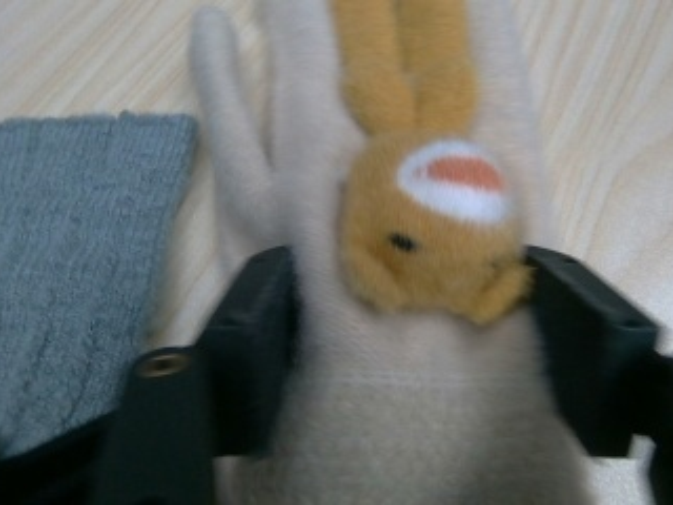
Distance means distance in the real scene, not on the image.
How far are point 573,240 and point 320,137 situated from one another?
70mm

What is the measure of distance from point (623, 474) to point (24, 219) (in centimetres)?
14.9

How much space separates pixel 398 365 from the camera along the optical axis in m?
0.083

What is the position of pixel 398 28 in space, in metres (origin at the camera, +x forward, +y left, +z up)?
(0.140, -0.019, 0.070)

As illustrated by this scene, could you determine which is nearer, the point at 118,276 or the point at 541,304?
the point at 541,304

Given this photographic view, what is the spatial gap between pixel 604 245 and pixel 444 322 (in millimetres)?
57

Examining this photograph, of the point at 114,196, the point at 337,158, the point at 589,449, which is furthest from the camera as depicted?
the point at 114,196

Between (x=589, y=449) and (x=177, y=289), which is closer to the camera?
(x=589, y=449)

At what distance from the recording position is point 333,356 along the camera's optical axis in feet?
0.278

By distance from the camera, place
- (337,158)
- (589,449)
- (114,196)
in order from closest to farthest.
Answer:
(589,449) < (337,158) < (114,196)

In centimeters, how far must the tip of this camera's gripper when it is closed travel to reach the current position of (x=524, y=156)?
5.0

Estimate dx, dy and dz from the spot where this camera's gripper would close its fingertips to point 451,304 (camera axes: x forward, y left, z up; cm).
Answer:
(-2.6, -0.4, -0.3)

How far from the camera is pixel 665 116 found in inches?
5.04

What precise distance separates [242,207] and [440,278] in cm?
5.2

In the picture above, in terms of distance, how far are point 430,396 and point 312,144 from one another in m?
0.063

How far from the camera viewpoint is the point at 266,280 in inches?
3.20

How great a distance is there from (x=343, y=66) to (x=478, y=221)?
7.3 cm

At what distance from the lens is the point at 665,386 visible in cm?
6.1

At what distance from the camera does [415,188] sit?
0.272 ft

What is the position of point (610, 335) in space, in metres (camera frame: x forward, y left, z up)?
(0.063, -0.040, -0.012)

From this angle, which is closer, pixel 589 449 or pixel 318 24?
pixel 589 449

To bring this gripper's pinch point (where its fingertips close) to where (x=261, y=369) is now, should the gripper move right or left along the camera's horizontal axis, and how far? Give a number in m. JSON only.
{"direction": "left", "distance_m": 0.029}

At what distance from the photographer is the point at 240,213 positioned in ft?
0.361

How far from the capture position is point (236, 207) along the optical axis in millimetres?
116

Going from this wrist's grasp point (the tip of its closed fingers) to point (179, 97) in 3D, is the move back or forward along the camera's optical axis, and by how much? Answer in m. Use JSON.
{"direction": "forward", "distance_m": 0.035}

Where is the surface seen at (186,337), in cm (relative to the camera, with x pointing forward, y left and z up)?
(11.3, 3.6, -2.1)

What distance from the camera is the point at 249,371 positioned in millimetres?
68
